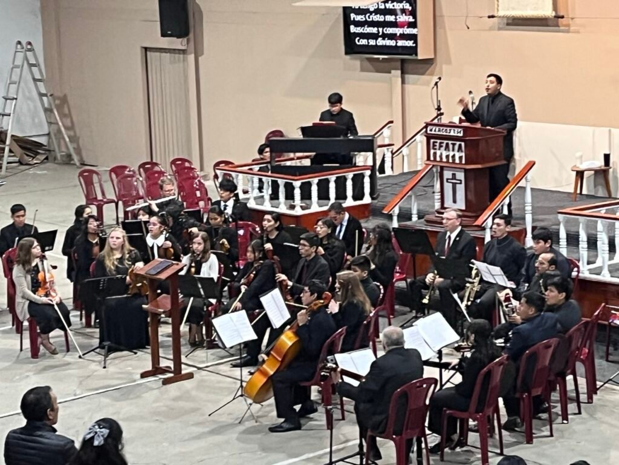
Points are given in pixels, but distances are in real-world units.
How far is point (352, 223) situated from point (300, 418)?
3.37 metres

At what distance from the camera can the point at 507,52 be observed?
15047 millimetres

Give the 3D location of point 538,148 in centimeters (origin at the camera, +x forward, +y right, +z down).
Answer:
(1452, 283, -104)

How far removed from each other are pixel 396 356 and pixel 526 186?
470 centimetres

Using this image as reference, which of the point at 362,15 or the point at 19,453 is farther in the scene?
the point at 362,15

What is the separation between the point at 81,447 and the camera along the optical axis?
5.60 metres

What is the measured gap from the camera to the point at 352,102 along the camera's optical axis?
57.0 ft

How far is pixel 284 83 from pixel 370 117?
209cm

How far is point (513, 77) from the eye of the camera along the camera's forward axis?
15031 mm

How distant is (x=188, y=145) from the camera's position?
823 inches

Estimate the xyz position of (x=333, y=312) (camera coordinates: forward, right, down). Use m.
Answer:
(9.38, 0.19, 0.64)

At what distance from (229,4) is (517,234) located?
907 centimetres

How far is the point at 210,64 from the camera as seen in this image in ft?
65.6

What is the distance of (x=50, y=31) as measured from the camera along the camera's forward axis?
23.8 m

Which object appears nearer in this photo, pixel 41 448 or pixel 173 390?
pixel 41 448

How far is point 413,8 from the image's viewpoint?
1573 centimetres

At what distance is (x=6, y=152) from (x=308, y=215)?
10593mm

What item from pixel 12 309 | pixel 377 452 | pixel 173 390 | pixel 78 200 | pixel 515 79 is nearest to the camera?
pixel 377 452

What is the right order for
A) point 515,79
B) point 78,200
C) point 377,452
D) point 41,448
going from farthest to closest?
point 78,200
point 515,79
point 377,452
point 41,448

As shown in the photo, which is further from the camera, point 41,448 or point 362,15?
point 362,15

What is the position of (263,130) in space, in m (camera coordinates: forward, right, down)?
(19.12, -0.75, -1.66)

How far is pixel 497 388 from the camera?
26.7ft

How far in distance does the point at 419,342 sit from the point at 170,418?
230cm
